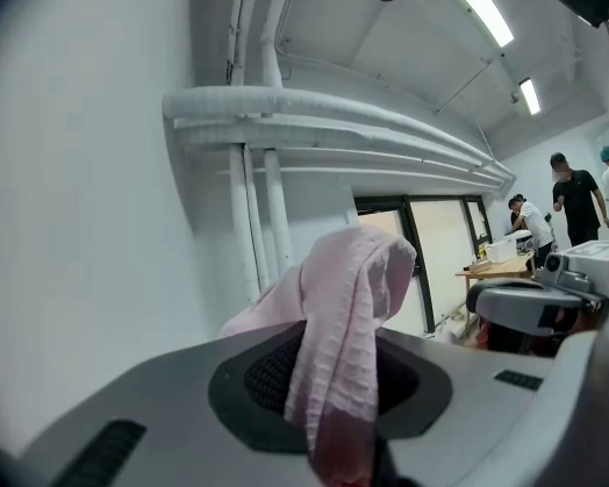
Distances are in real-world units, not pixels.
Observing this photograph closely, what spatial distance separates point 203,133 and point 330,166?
0.867 metres

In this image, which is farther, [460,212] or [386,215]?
[460,212]

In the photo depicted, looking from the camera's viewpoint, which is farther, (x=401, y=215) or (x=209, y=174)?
(x=401, y=215)

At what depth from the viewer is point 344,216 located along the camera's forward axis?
48.14 inches

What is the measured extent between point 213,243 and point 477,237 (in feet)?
10.985

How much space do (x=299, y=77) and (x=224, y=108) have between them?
3.056 ft

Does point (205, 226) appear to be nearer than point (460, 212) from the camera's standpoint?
Yes

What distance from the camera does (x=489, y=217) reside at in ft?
6.770

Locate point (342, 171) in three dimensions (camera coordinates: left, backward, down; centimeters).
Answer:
(-28.1, -125.1, -55.3)

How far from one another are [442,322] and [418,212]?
1394 mm

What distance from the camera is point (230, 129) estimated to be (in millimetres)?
796

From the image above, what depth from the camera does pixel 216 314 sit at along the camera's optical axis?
34.34 inches

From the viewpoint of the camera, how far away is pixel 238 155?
0.927m

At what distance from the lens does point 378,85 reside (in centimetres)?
133.6

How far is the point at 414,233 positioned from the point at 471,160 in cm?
142.3

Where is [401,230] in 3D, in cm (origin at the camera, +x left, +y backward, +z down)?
(-103.4, -169.0, -13.5)

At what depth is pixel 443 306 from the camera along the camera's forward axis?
1.664 metres

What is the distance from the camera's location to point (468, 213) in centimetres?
196.1

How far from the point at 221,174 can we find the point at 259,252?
2.083 feet

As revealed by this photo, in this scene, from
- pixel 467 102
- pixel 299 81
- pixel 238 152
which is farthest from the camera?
pixel 467 102

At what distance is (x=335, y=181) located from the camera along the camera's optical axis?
48.58 inches

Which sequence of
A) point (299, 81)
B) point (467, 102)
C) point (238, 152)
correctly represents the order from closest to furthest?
point (238, 152) → point (299, 81) → point (467, 102)

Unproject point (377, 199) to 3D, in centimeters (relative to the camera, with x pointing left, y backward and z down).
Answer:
(-72.5, -162.8, -44.8)
